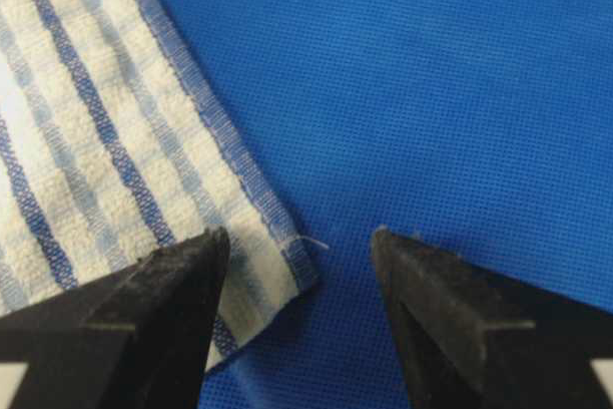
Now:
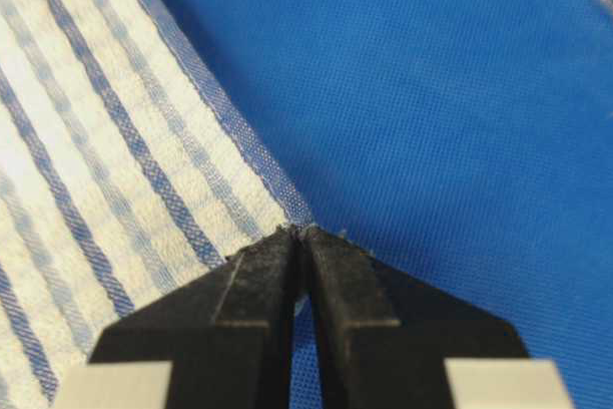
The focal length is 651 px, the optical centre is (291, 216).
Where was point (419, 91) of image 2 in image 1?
[430, 53]
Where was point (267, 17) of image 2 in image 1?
out of view
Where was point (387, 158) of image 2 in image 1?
[397, 125]
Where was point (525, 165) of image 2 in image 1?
[549, 130]
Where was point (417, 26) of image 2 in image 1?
out of view
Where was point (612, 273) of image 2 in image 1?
out of view
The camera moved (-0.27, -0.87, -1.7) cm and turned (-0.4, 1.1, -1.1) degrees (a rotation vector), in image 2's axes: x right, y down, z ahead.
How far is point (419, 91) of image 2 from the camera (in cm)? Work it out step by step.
Match in image 1: (430, 53)
Lens distortion: small
Without the rotation = (430, 53) rotated by (0.4, -1.1, 1.1) degrees = (420, 51)
Shift in y = 51 − 91 = -40 px
Pixels from centre = 51 − 216 = -165 px
Depth = (focal length × move down − pixels from centre × move ahead) ÷ shift = (651 × (-0.87) − (-165) × (-1.7)) ÷ (-40) = (-566.37 − 280.5) ÷ (-40) = -846.87 ÷ (-40) = 21.2 cm
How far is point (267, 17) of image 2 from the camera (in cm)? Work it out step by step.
Match in image 1: out of view, so can't triangulate
Depth by eye ≈ 21.5 cm
